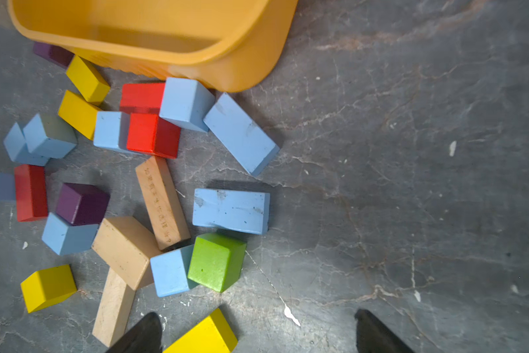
Input: Estimate how far from the lens the purple cube located at (83, 201) is. No need to be exact.
Output: around 21 cm
Input: how far till the fingertips are even with the blue brick located at (236, 210)
No need to be exact.
Output: around 8 cm
Input: Should the jaws be shifted right to match up with the purple cube located at (83, 201)? Reply YES or NO.
Output: NO
